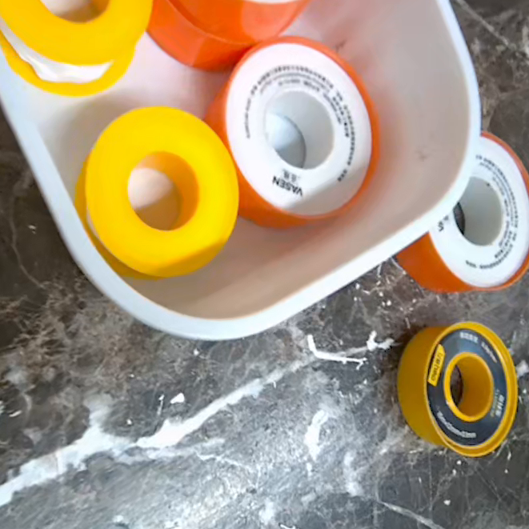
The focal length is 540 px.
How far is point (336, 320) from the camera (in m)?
0.247
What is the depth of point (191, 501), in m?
0.215
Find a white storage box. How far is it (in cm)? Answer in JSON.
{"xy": [381, 18], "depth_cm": 21.8}
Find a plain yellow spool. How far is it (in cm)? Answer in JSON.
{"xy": [162, 138], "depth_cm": 19.5}
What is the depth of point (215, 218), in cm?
20.0
